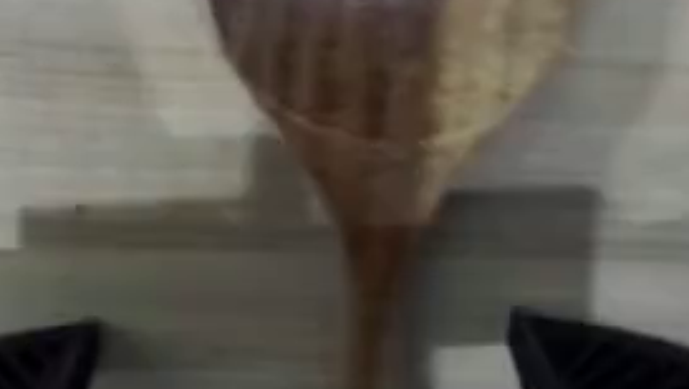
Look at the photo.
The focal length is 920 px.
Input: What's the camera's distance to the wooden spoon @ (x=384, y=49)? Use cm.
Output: 17.6 cm
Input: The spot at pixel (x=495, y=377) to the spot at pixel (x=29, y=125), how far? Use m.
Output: 0.122 m
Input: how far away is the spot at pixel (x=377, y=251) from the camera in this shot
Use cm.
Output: 19.6 cm
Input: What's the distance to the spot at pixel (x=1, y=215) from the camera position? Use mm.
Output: 193 mm
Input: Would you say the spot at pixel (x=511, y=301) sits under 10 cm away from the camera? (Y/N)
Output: N
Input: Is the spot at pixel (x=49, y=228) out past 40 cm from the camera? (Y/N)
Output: N
